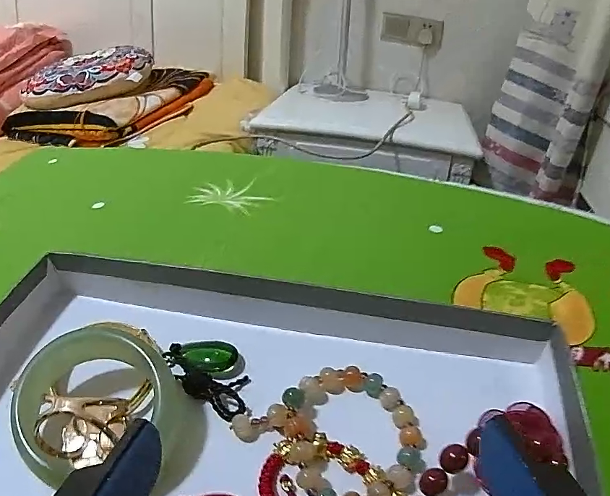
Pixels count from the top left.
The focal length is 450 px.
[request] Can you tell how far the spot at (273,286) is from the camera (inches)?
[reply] Its depth is about 8.8 inches.
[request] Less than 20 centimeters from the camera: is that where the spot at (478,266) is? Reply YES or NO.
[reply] NO
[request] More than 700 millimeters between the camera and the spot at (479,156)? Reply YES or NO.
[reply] YES
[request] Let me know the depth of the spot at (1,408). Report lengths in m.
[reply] Maybe 0.181 meters.
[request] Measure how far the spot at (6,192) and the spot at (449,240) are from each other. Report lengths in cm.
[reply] Roughly 41.9 centimeters.
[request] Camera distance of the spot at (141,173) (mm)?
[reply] Depth: 401 millimeters.
